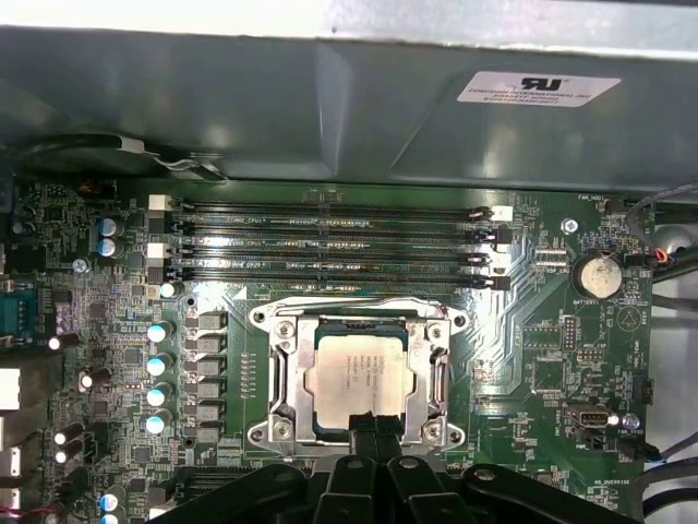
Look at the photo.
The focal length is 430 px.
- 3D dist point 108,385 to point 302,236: 116 mm
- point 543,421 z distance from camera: 213 mm
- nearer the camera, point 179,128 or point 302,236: point 179,128
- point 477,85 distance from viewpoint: 94 mm
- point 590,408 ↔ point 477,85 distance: 177 mm
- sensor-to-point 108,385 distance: 203 mm
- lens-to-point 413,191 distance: 206 mm
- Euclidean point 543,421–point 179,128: 208 mm
